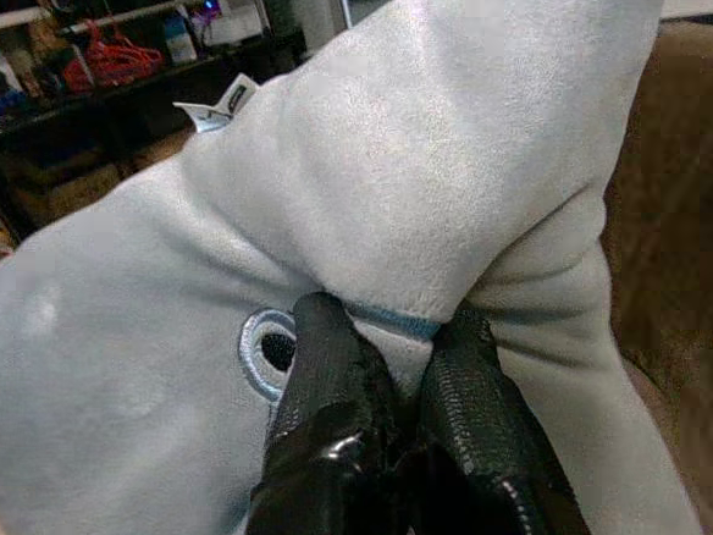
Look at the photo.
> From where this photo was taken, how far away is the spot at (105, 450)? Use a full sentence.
Measured from the camera, the spot at (105, 450) is 11.3 centimeters away.
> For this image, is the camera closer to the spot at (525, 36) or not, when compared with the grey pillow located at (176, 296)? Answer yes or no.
Yes.
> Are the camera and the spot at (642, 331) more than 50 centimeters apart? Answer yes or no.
Yes.
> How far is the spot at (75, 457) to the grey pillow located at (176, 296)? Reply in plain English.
Straight-line distance, the spot at (75, 457) to the grey pillow located at (176, 296): 4.5 centimeters.
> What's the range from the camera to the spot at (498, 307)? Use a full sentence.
Relative to the camera, the spot at (498, 307) sits at a depth of 9.3 centimeters.
